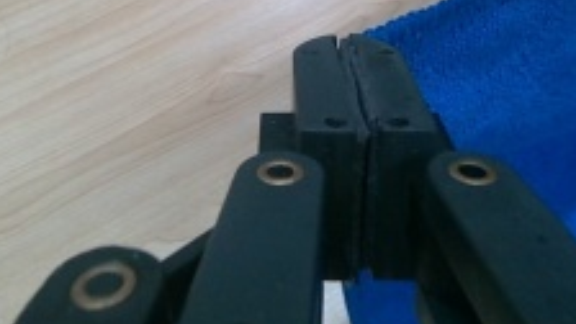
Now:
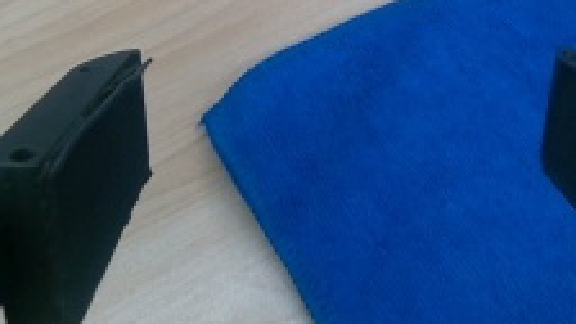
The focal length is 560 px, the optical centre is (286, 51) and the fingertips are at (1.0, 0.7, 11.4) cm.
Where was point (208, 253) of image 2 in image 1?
[182, 184]
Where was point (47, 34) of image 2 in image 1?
[50, 35]
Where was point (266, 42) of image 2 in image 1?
[222, 35]
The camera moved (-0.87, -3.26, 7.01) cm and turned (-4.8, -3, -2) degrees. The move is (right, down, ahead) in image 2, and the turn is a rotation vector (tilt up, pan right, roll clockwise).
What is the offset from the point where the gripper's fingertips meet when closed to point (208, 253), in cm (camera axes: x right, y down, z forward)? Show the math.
Match in image 1: (182, 184)
Lens distortion: small
With the camera's turn undone = (182, 184) rotated by (4.8, 3, 2) degrees = (210, 131)
Disparity in y = 131 - 253 = -122 px
Pixels from centre = 131 - 51 = 80 px
Depth = (focal length * move down - pixels from centre * move ahead) / disparity = (560 * (-3.26) - 80 * 7.01) / (-122) = (-1825.6 - 560.8) / (-122) = -2386.4 / (-122) = 19.6 cm
Right of the camera = (x - centre x) * depth / focal length = (208 - 286) * 19.6 / 560 = -2.7 cm
Down from the camera = (y - centre y) * depth / focal length = (253 - 51) * 19.6 / 560 = 7.1 cm
Offset = (right, down, depth) - fingertips = (-2.7, 7.1, 19.6) - (1.0, 0.7, 11.4) = (-3.7, 6.4, 8.2) cm
Is that point where the fingertips would close? no
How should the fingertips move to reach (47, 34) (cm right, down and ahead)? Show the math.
Match in image 1: (50, 35)
Lens distortion: small
With the camera's turn undone = (50, 35) rotated by (4.8, 3, 2) degrees = (84, -19)
Disparity in y = -19 - 34 = -53 px
Pixels from centre = -19 - 51 = -70 px
Depth = (focal length * move down - pixels from centre * move ahead) / disparity = (560 * (-3.26) - (-70) * 7.01) / (-53) = (-1825.6 - (-490.7)) / (-53) = -1334.9 / (-53) = 25.2 cm
Right of the camera = (x - centre x) * depth / focal length = (47 - 286) * 25.2 / 560 = -10.8 cm
Down from the camera = (y - centre y) * depth / focal length = (34 - 51) * 25.2 / 560 = -0.8 cm
Offset = (right, down, depth) - fingertips = (-10.8, -0.8, 25.2) - (1.0, 0.7, 11.4) = (-11.8, -1.5, 13.8) cm
Is that point where the fingertips would close? no
